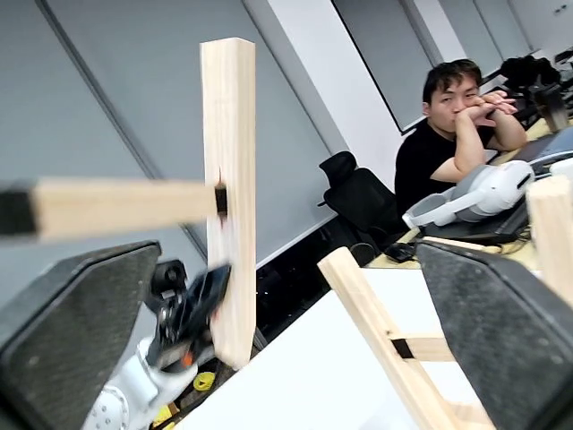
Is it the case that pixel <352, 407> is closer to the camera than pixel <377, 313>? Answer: nope
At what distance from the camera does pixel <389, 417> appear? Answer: about 0.348 m
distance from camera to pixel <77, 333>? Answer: about 0.058 m
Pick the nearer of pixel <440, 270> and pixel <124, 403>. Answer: pixel <440, 270>
